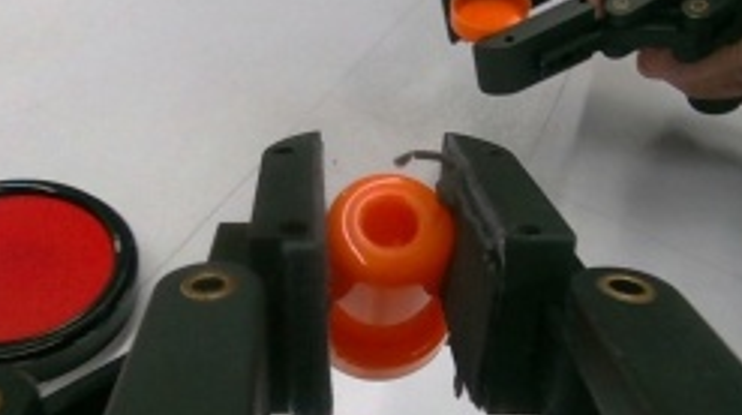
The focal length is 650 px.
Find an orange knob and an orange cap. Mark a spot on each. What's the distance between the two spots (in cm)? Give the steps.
Orange knob: at (392, 230), depth ≈ 9.9 cm
Orange cap: at (488, 4), depth ≈ 22.7 cm
Gap in the image plane ≈ 9.5 cm
Depth gap = 22.7 − 9.9 = 12.8 cm
Total distance = √(gap in the image plane² + depth gap²) = √(9.5² + 12.8²) = 15.9 cm
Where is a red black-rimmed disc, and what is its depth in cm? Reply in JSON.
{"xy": [7, 269], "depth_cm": 18.3}
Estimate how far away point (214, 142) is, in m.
0.255
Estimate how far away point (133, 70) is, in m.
0.277
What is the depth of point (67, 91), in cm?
25.9
